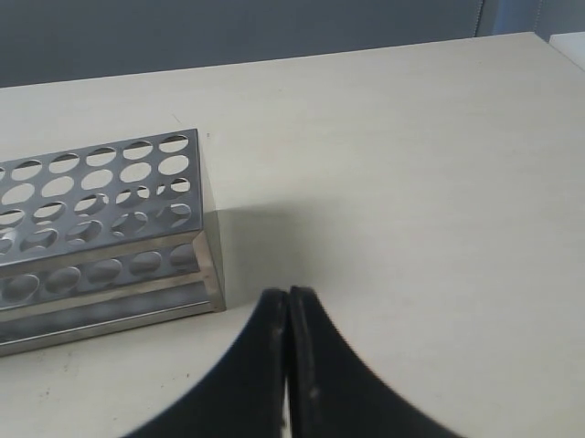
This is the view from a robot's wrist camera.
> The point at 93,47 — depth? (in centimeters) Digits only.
87.9
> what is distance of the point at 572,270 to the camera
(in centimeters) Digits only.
32.5
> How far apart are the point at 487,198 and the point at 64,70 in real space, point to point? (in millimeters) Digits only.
852
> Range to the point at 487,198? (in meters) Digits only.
0.388
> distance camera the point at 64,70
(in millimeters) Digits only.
910
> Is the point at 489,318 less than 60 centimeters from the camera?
Yes.
